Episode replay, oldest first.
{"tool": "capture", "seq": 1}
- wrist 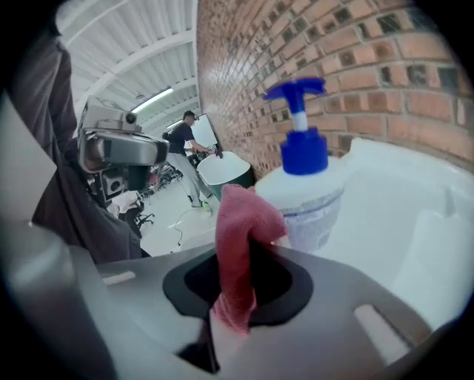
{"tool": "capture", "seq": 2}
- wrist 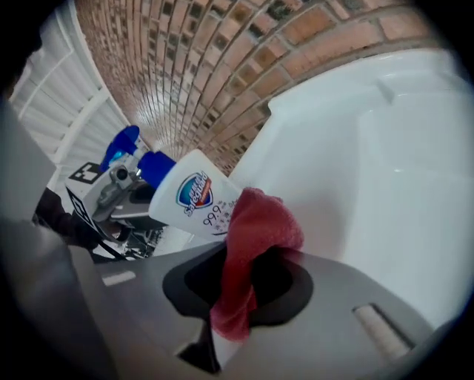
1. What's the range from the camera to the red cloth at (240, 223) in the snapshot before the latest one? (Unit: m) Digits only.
0.09
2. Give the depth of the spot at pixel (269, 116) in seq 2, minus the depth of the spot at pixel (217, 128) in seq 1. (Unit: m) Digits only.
-1.98
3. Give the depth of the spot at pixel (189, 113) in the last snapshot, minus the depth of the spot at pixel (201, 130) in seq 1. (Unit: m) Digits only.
-2.55
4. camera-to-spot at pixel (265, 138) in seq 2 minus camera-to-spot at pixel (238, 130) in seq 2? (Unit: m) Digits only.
-0.26
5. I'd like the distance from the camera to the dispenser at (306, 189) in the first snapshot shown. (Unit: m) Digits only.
0.06
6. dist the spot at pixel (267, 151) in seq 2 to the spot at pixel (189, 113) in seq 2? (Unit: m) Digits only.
0.61
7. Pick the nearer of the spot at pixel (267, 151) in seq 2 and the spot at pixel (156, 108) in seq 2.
spot at pixel (267, 151) in seq 2
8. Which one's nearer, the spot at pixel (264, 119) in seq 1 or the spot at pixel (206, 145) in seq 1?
spot at pixel (264, 119) in seq 1
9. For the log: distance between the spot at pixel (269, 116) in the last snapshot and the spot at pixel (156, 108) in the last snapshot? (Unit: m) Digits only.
0.92
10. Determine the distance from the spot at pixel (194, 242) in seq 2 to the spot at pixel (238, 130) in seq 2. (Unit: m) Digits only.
0.50
